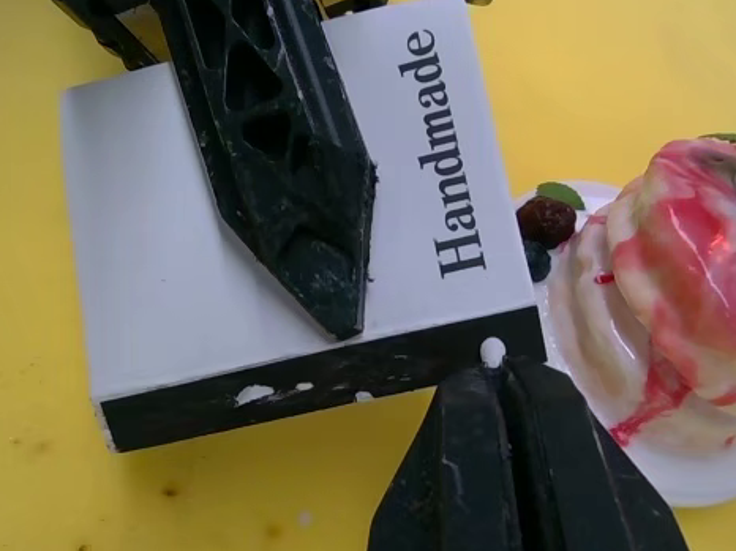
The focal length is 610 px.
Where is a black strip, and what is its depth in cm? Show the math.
Position in the image: (401, 363)
Edges: (107, 426), (541, 332)
Size in pixels = √((541 - 107)² + (426 - 332)²) = 444 px
True size ≈ 8.1 cm
Distance = focal length × true size / size in pixels = 610 × 8.1 / 444 = 11.1 cm
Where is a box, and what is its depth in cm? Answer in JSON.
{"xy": [201, 348], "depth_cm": 10.9}
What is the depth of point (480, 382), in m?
0.089
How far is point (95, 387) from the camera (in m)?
0.109
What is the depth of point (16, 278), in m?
0.144
